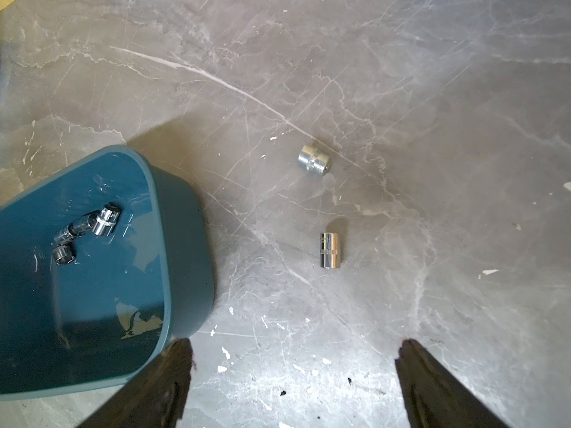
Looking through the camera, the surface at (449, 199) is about 171 millimetres away.
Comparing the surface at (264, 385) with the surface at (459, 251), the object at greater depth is the surface at (264, 385).
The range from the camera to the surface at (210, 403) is 218 millimetres.
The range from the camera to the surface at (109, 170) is 217 millimetres.
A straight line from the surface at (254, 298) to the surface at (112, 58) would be 332 millimetres long.
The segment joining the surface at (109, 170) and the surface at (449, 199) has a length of 280 millimetres.
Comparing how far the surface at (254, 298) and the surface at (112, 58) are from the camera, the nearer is the surface at (254, 298).
